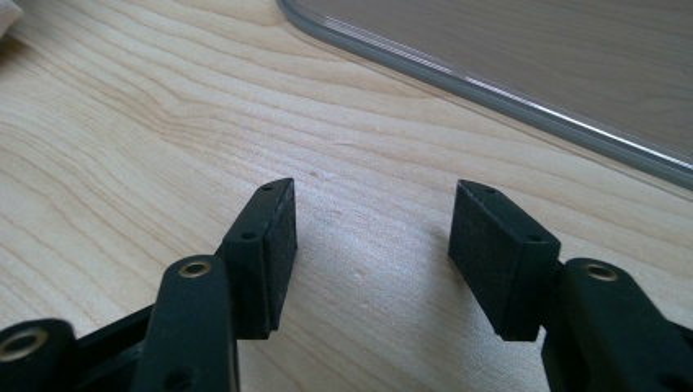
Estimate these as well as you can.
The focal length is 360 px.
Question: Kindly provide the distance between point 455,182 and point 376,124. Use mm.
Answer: Approximately 36 mm.

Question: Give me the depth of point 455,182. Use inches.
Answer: Approximately 4.7 in.

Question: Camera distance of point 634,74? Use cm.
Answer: Approximately 14.5 cm.

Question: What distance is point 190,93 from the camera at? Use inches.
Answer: Approximately 5.5 in.

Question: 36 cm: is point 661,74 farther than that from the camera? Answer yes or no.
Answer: No.

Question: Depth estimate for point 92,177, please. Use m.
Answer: Approximately 0.120 m.

